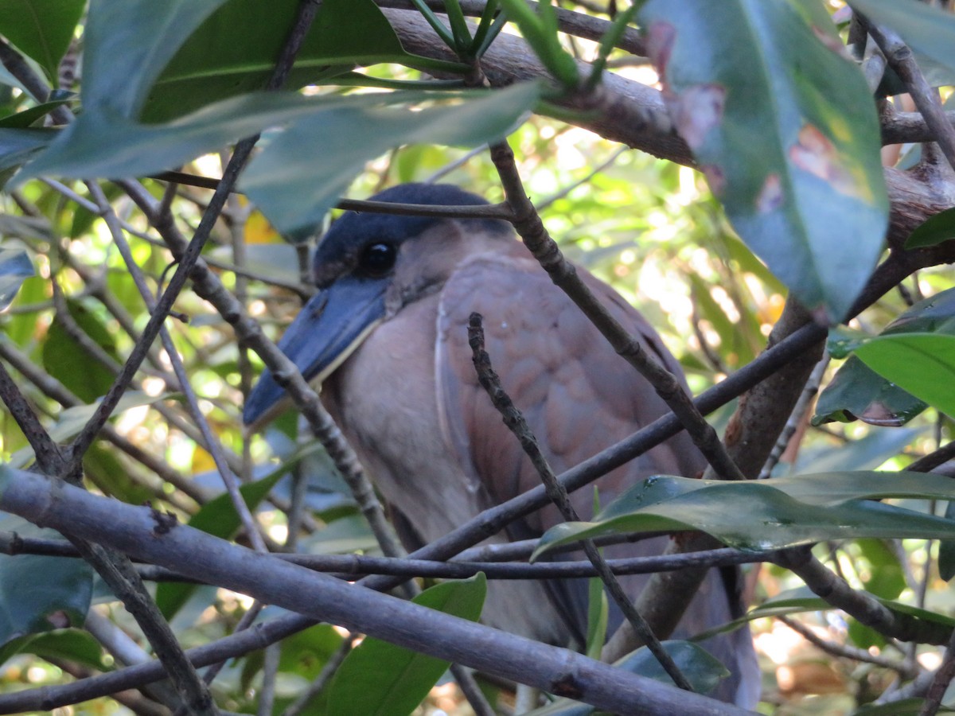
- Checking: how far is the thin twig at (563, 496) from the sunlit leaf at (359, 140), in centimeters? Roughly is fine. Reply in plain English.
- Close to 21 cm.
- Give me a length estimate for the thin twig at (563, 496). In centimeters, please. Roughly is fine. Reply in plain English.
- Probably 20 cm.
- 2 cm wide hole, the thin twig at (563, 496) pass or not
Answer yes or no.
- Yes.
